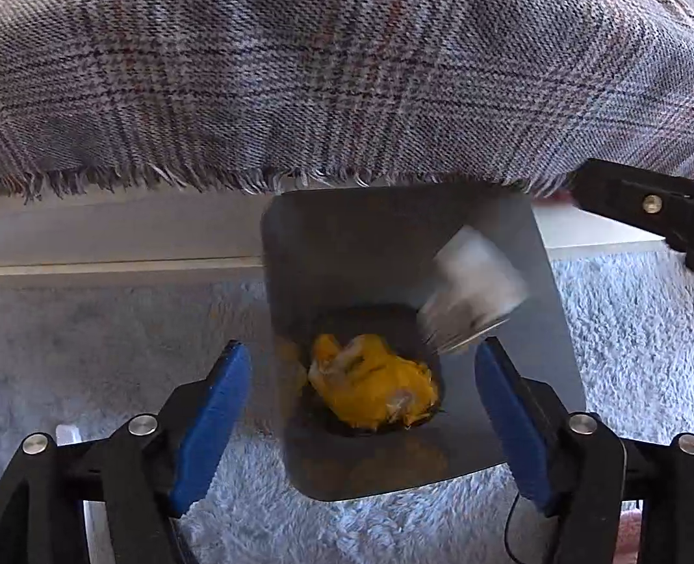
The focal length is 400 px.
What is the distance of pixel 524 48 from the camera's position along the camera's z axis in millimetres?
158

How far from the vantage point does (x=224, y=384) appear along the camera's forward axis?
0.095 m

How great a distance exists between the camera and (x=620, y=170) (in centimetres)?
10.2

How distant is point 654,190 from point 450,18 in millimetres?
116

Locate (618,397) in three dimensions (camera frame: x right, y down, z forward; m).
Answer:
(0.383, 0.177, 0.459)

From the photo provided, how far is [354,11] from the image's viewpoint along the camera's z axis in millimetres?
139

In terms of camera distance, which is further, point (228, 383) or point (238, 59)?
point (238, 59)

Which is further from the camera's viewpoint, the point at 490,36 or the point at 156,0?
the point at 490,36

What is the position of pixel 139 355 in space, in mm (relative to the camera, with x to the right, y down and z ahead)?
(-248, 92, 430)

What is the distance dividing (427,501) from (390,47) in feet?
1.457

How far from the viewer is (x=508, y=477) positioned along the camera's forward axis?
16.52 inches

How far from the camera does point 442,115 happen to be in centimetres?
20.8

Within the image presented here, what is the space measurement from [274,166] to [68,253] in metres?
0.335

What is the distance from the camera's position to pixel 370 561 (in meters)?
0.377

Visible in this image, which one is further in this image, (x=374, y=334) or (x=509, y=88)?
(x=374, y=334)

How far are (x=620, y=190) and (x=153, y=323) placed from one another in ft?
1.557

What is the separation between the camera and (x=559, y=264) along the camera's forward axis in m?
0.521

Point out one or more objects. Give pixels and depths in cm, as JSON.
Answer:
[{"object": "dark grey bin", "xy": [404, 228], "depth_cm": 25.8}, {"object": "table", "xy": [300, 20], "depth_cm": 14.3}, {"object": "pale fluffy rug", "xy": [657, 345], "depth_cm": 48.8}, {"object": "white box", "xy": [469, 296], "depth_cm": 24.5}]
